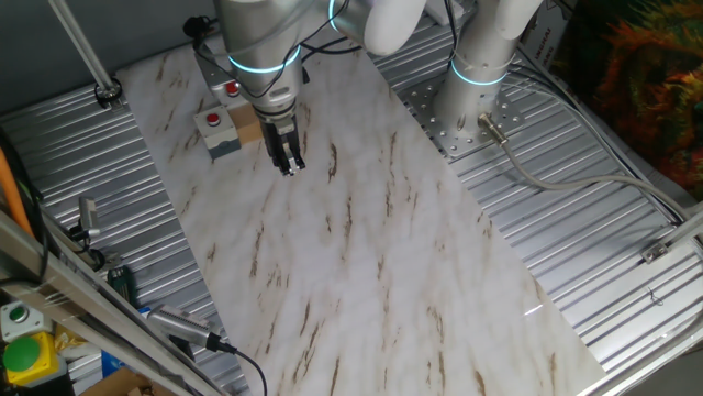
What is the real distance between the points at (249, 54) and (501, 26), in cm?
52.5
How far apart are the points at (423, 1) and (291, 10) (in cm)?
16.5
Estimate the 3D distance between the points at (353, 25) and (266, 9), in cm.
10.8
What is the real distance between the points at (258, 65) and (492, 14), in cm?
49.3
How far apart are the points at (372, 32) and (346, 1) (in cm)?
5.0
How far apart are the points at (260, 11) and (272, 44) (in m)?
0.053
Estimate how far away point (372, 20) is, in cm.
60.7
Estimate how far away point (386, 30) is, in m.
0.613
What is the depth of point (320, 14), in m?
0.644
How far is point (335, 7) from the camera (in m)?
0.632
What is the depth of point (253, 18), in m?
0.596
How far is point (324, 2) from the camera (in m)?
0.630
